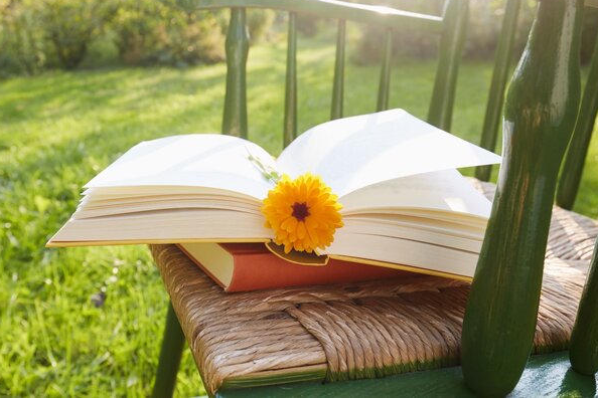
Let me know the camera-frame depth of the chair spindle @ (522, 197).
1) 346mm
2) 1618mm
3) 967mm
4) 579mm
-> 1) 346mm
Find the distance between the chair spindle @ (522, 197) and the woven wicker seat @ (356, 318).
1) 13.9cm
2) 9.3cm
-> 1) 13.9cm
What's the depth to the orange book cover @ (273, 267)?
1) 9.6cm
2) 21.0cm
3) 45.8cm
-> 3) 45.8cm
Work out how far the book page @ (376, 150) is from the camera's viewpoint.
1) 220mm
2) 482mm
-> 2) 482mm
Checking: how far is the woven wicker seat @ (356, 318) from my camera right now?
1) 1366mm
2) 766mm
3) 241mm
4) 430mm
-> 4) 430mm
